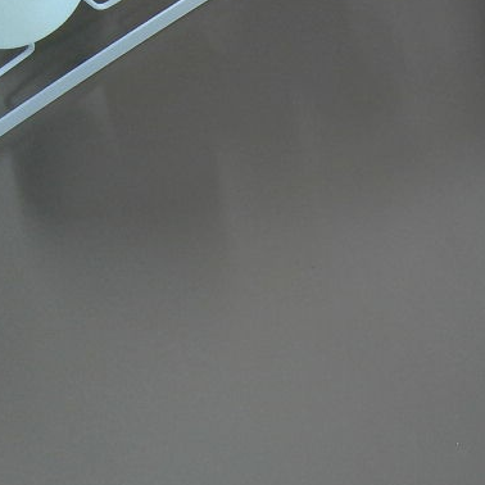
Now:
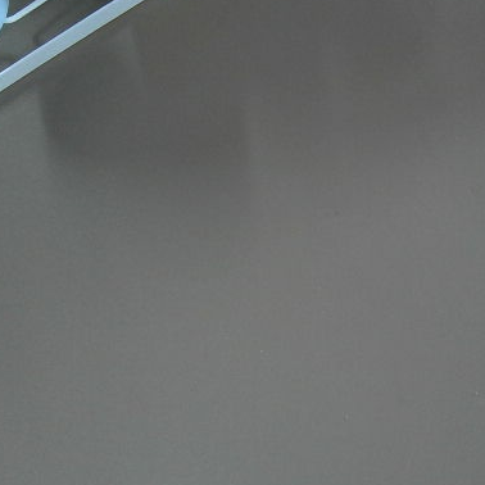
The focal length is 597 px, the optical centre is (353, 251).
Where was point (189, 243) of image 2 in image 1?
[166, 301]
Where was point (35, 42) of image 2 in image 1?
[7, 105]
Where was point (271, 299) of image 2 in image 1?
[249, 356]
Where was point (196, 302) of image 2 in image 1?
[175, 360]
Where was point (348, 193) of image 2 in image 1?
[323, 247]
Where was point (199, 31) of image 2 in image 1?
[170, 89]
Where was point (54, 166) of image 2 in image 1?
[29, 228]
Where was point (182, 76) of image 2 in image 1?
[155, 135]
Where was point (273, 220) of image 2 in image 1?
[250, 276]
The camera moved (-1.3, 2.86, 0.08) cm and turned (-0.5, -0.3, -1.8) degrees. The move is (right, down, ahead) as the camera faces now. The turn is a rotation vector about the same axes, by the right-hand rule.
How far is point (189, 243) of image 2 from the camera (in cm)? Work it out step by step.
In image 1: (166, 301)
Lens distortion: small
With the camera's turn undone = (166, 301) rotated by (0.5, 0.3, 1.8) degrees = (168, 290)
Parallax in y = 290 - 243 = 47 px
Pixels from centre = 290 - 251 = 39 px
Depth = (focal length × move down - pixels from centre × move ahead) / parallax = (597 × 2.86 - 39 × 0.08) / 47 = (1707.42 - 3.12) / 47 = 1704.3 / 47 = 36.3 cm
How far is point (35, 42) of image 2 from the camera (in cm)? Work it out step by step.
In image 1: (7, 105)
Lens distortion: small
With the camera's turn undone = (7, 105) rotated by (0.5, 0.3, 1.8) degrees = (15, 89)
Parallax in y = 89 - 42 = 47 px
Pixels from centre = 89 - 251 = -162 px
Depth = (focal length × move down - pixels from centre × move ahead) / parallax = (597 × 2.86 - (-162) × 0.08) / 47 = (1707.42 - (-12.96)) / 47 = 1720.38 / 47 = 36.6 cm
